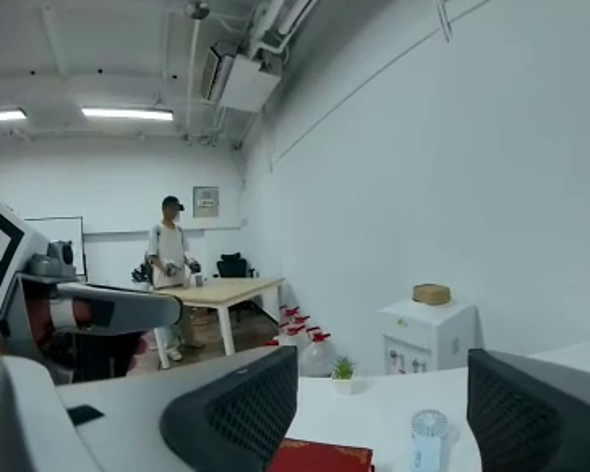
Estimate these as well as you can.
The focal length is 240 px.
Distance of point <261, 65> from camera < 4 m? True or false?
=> True
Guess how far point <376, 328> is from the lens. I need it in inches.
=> Approximately 55.9 in.
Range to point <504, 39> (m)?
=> Looks like 0.552 m.
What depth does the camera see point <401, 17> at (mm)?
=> Roughly 1053 mm.
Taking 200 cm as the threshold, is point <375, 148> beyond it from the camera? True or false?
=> False
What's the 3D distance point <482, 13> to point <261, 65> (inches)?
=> roughly 83.2 in
